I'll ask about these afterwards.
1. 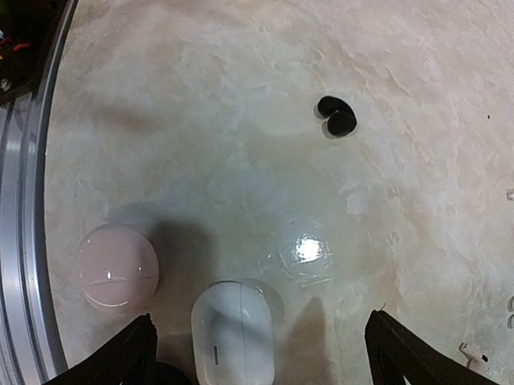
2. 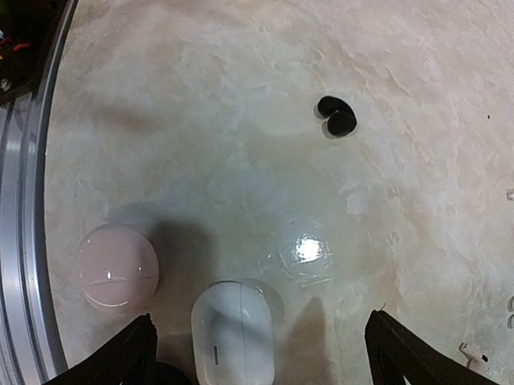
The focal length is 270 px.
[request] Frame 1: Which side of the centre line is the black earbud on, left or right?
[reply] right
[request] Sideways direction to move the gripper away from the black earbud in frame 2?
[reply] left
